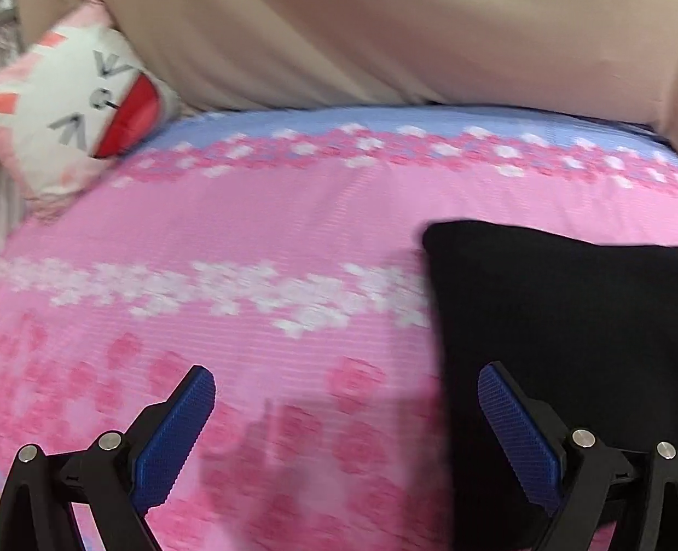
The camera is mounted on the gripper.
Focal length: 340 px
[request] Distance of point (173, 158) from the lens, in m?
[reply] Approx. 0.499 metres
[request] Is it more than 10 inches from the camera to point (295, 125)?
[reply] Yes
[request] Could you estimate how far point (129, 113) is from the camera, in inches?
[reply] Approx. 19.2 inches
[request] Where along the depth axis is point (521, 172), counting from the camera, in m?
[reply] Approx. 0.377 metres
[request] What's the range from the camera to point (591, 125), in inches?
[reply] Approx. 17.7 inches
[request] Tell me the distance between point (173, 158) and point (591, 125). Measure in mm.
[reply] Approx. 747 millimetres
